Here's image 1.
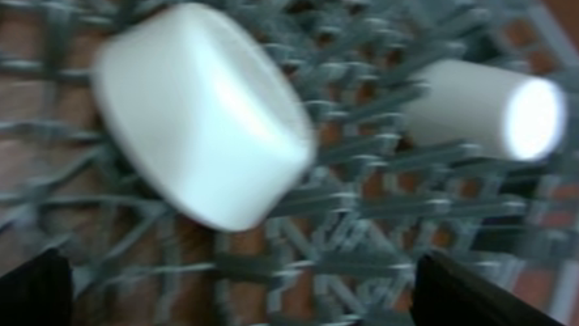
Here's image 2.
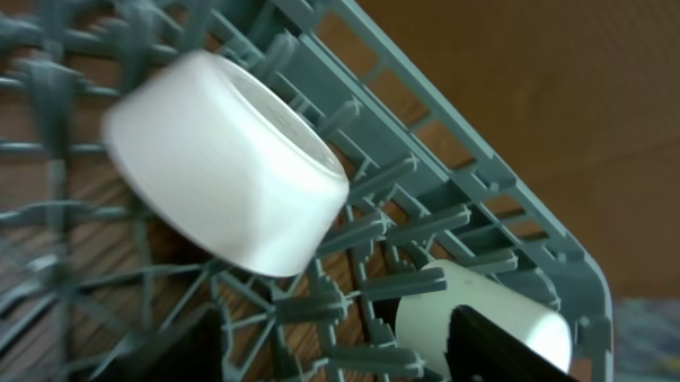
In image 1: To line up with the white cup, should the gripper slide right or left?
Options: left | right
left
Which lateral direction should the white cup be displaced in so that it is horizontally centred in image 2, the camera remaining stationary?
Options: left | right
left
